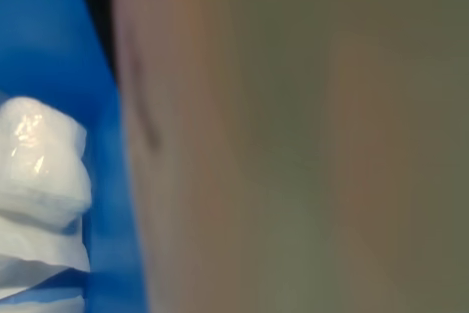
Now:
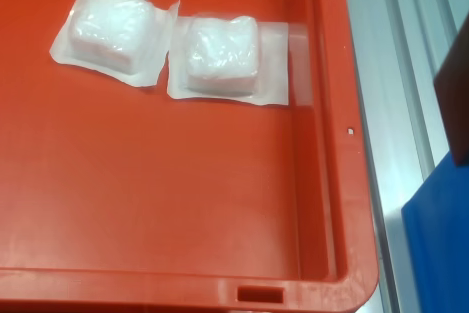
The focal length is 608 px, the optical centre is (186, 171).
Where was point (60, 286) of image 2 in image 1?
out of view
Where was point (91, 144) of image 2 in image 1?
out of view
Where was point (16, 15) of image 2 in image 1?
out of view
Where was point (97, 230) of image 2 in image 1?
out of view
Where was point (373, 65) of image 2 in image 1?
out of view
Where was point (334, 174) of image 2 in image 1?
out of view
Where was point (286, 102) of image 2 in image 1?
out of view
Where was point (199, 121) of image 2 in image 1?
out of view
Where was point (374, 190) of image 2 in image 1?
out of view
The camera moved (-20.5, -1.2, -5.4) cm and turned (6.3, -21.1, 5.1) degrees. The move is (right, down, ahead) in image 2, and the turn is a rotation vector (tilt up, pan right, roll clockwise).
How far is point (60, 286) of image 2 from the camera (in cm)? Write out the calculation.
Same point in image 1: out of view, so can't triangulate
Estimated depth ≈ 28.2 cm
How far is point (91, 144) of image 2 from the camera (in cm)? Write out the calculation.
Same point in image 1: out of view, so can't triangulate
Estimated depth ≈ 40.6 cm
